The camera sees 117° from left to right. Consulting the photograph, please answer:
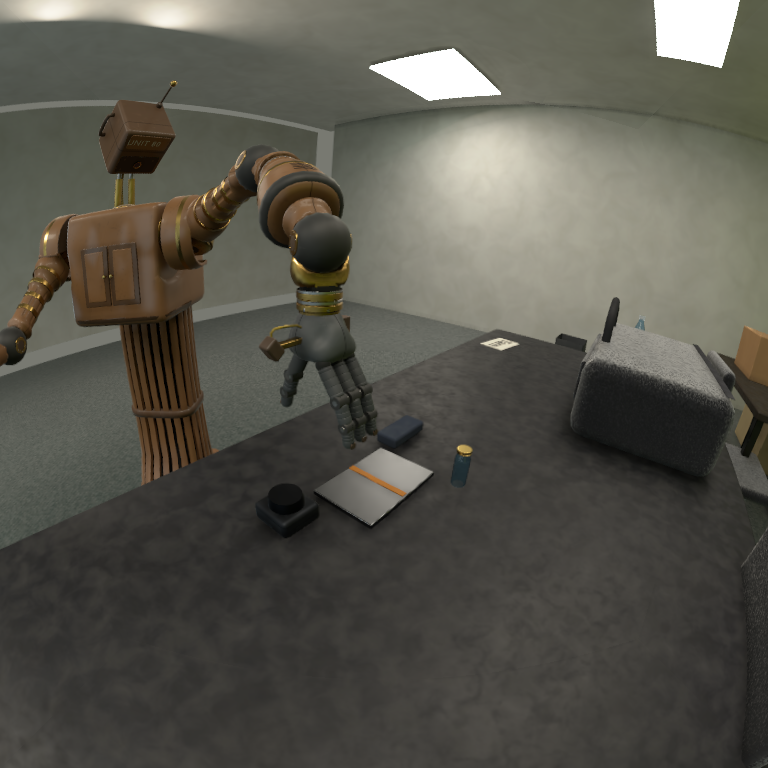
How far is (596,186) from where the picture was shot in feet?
11.535

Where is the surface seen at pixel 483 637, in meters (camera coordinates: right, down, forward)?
(0.142, 0.361, 0.440)

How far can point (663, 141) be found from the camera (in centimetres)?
280.3

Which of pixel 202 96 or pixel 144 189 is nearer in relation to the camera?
pixel 202 96

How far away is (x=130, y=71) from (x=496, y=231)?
15.902ft

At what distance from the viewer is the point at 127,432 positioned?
210.9cm

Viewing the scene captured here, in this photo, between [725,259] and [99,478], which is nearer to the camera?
[99,478]

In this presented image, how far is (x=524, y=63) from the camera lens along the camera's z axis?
2543 mm

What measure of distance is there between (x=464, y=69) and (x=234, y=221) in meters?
4.225

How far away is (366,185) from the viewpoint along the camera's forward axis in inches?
215.08

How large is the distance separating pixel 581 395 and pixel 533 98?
4430 mm

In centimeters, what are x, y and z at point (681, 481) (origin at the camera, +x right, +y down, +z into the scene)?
(80.4, 26.3, 77.1)

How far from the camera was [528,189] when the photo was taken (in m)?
4.040

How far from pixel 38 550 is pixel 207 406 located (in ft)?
7.268

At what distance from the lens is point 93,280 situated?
30.74 inches

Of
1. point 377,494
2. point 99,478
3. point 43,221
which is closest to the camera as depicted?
point 377,494

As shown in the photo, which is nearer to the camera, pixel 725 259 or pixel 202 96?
pixel 725 259

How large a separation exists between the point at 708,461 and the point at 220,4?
3.860 metres

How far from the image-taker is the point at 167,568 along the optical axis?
49.7cm

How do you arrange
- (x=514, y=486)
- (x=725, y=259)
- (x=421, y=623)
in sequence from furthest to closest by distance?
1. (x=725, y=259)
2. (x=514, y=486)
3. (x=421, y=623)

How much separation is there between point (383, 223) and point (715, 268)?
468.4 cm

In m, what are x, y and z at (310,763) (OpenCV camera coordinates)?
(-0.082, 0.423, 0.261)

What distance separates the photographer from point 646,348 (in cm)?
107.9
